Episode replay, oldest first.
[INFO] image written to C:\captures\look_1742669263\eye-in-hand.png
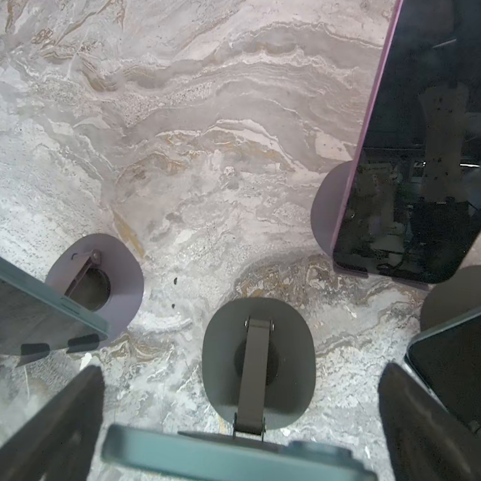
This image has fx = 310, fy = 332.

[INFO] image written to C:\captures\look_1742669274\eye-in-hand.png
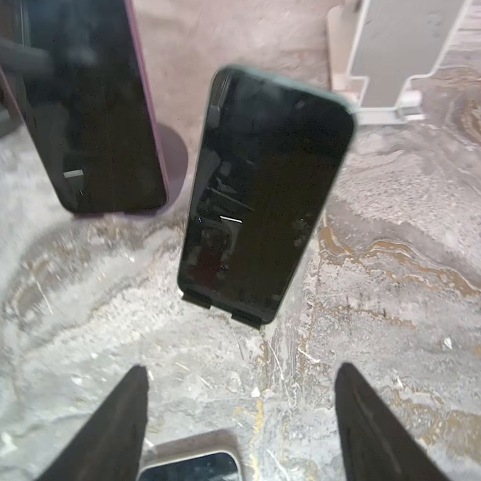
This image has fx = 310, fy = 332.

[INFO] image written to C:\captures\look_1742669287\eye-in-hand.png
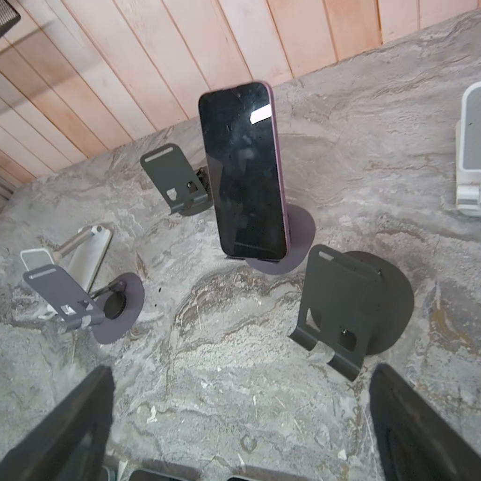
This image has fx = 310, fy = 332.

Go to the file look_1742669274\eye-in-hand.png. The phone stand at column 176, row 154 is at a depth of 267mm.
